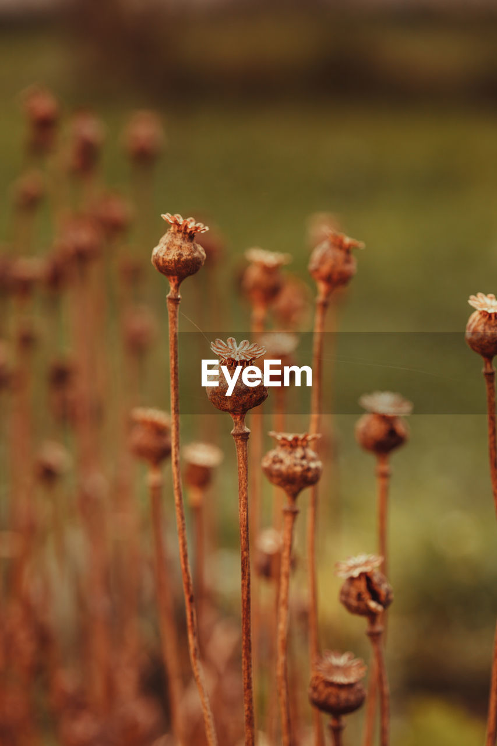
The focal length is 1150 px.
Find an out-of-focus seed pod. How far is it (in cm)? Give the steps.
Pixel: (383, 421)
Edges: (374, 453), (391, 391)
Apparent span = sqrt((391 - 374)^2 + (453 - 391)^2) = 64 px
Physical span: about 3.0 cm
Depth = focal length * physical span / apparent span = 1150 * 3.0 / 64 = 53.9 cm
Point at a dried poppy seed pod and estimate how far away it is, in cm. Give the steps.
Pixel: (179, 249)
Edges: (172, 287), (186, 218)
Apparent span = sqrt((186 - 172)^2 + (287 - 218)^2) = 70 px
Physical span: about 2.7 cm
Depth = focal length * physical span / apparent span = 1150 * 2.7 / 70 = 44.4 cm
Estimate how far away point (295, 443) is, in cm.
47.9
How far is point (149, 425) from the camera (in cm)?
58.3
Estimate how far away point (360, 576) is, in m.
0.480
